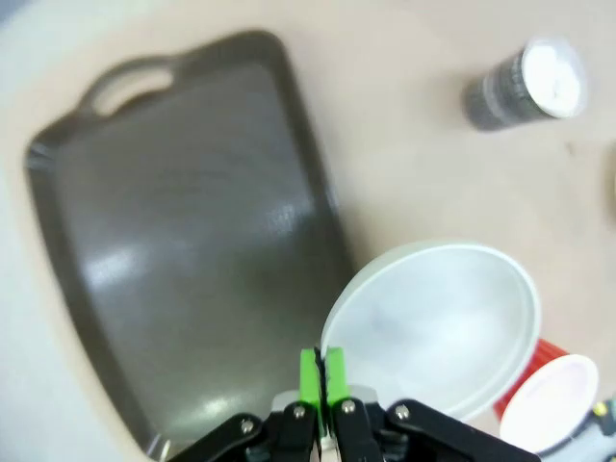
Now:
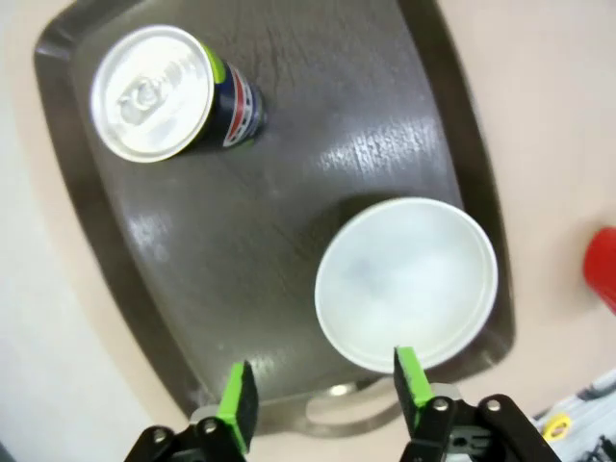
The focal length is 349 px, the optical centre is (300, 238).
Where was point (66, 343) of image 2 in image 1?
[38, 382]
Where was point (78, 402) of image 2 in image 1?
[47, 428]
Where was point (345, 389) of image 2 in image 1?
hidden
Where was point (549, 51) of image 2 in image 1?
[451, 158]
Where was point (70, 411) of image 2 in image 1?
[41, 433]
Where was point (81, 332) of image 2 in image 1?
[49, 376]
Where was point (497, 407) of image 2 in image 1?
on the gripper
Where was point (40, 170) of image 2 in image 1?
[17, 254]
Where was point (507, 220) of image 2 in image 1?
hidden
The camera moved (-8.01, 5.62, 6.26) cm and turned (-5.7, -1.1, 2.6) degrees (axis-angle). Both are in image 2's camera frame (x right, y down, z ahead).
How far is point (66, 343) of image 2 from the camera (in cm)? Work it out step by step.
Match in image 1: (38, 382)
Lens distortion: too large to triangulate
Estimated depth ≈ 26.8 cm
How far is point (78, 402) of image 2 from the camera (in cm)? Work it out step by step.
Match in image 1: (47, 428)
Lens distortion: too large to triangulate
Estimated depth ≈ 29.0 cm
